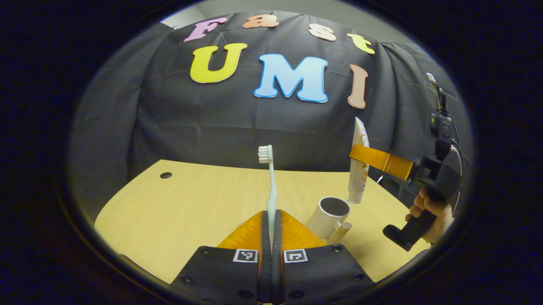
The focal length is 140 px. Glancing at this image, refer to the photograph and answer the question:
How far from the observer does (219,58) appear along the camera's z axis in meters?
0.599

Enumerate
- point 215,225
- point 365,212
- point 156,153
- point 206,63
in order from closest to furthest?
point 215,225
point 365,212
point 206,63
point 156,153

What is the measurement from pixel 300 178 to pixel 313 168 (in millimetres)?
229

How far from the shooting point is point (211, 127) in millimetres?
739

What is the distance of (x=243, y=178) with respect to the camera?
618 mm

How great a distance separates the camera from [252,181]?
596 mm

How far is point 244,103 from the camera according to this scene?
0.714 meters

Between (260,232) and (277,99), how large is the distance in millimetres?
759

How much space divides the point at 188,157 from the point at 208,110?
369mm

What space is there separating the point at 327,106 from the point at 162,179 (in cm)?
100.4

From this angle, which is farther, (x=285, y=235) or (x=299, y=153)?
(x=299, y=153)

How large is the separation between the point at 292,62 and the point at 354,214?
94.4 cm

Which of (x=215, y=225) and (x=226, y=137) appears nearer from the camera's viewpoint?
(x=215, y=225)

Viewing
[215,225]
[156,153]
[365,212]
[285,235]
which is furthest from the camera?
[156,153]

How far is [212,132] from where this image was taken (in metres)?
0.749

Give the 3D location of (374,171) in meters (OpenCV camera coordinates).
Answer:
(0.829, 0.139, 0.848)

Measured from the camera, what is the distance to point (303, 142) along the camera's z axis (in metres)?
0.798

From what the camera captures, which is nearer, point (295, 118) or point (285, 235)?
point (285, 235)

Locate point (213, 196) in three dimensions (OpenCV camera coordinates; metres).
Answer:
(-0.213, 0.170, 0.446)

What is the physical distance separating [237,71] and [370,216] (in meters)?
1.066

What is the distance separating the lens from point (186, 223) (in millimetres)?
294

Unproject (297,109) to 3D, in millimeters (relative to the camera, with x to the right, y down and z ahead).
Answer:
(151, -308, 736)

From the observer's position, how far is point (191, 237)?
0.247 m
